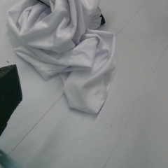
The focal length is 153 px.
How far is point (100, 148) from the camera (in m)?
0.180
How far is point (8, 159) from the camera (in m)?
0.152
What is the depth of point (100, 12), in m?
0.243
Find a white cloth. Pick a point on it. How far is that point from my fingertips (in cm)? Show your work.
Where the fingertips would meet: pixel (93, 77), depth ≈ 10.8 cm
White cloth: pixel (68, 49), depth ≈ 18.7 cm
Forward = object depth - fingertip depth = 18.7 - 10.8 = 7.9 cm
Right of the fingertips ≈ -2.8 cm
Down from the fingertips ≈ -3.8 cm
Distance = √(forward² + right² + down²) = √(7.9² + (-2.8)² + (-3.8)²) = 9.2 cm
